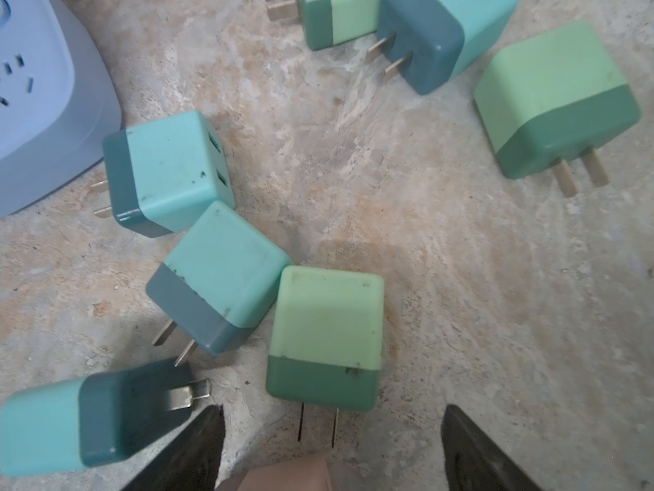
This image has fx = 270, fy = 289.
Question: With pixel x growing to the right, is the x of the light green plug at (326, 336) minus the x of the teal plug at (88, 420) positive or negative?
Answer: Positive

Question: For an arm entering from the left edge of the camera's view, which of the light green plug at (326, 336) or the teal plug at (88, 420) is first in line?
Answer: The teal plug

Question: If a scanner read this picture from top to bottom, which of the teal plug at (88, 420) or the light green plug at (326, 336) would get scanned last?
Answer: The teal plug

